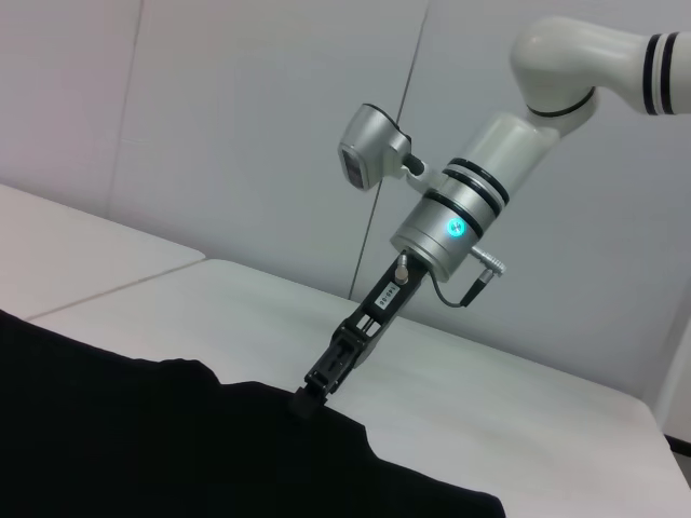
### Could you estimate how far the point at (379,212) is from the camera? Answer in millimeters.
832

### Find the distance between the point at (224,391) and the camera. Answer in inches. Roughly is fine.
20

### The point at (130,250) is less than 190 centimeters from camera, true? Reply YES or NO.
YES

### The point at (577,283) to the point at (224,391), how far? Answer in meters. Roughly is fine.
0.48

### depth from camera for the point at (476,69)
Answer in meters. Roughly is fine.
0.77

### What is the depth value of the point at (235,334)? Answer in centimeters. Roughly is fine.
64

